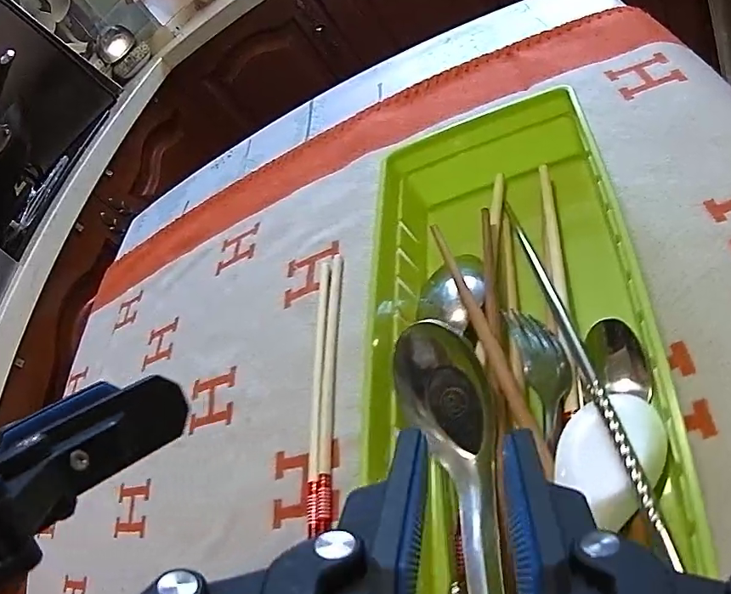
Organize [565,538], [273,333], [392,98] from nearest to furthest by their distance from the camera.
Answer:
[565,538] < [273,333] < [392,98]

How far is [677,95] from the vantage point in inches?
10.28

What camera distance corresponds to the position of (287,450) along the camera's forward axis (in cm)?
27.9

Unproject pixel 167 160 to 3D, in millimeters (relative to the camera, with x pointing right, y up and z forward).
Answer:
(-391, 261, 935)

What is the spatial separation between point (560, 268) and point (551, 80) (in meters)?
0.183

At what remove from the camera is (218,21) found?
0.916m

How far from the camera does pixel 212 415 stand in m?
0.334

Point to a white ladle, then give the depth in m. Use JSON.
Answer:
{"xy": [611, 455], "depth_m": 0.157}

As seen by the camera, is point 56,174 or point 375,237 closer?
point 375,237

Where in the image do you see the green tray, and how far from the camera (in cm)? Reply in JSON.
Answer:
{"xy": [479, 132], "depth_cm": 28.1}

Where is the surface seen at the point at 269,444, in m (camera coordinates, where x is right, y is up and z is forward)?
(-0.058, -0.084, 0.290)

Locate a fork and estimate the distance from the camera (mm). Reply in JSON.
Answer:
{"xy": [539, 362], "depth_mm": 199}

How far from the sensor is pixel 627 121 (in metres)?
0.272

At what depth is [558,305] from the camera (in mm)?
213

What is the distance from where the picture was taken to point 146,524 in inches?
12.45

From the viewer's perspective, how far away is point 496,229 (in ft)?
0.875

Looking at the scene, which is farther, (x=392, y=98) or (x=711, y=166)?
(x=392, y=98)

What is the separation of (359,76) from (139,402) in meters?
0.493

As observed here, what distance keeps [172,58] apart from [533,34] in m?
0.847

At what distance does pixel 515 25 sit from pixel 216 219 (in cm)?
34.3

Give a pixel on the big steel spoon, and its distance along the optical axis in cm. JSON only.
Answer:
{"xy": [454, 404], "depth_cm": 19.7}
